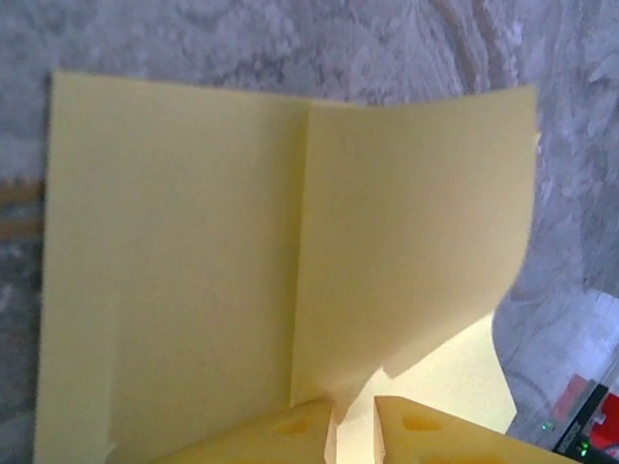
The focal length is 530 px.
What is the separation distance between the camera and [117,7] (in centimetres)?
4.5

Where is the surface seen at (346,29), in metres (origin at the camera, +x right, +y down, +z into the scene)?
(0.005, -0.025, 0.066)

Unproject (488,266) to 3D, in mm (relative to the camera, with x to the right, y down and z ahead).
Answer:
(44, 9, 129)

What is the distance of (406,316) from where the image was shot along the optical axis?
0.10 m

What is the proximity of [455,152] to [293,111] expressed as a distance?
4.3 centimetres

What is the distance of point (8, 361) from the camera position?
5.1 centimetres

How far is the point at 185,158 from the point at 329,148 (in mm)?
22

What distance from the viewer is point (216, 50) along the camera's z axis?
0.05 metres

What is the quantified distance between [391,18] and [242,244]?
0.04m

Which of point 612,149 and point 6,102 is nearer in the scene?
point 6,102

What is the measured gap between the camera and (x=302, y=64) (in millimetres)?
63

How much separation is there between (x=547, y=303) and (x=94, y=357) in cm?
18.8

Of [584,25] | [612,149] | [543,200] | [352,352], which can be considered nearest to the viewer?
[352,352]

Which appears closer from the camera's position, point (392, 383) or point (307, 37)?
point (307, 37)

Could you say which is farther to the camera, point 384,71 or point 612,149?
point 612,149

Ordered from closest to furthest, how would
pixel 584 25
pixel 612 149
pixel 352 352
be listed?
pixel 352 352 < pixel 584 25 < pixel 612 149

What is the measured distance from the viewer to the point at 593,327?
32.7 cm

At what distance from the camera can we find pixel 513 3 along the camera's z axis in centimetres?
9.4

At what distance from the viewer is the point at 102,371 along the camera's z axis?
5.8cm

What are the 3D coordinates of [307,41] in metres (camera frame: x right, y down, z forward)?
(0.000, -0.022, 0.062)

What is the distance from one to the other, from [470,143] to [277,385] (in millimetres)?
57

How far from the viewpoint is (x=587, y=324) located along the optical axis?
0.978ft

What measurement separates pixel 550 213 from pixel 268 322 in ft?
0.39
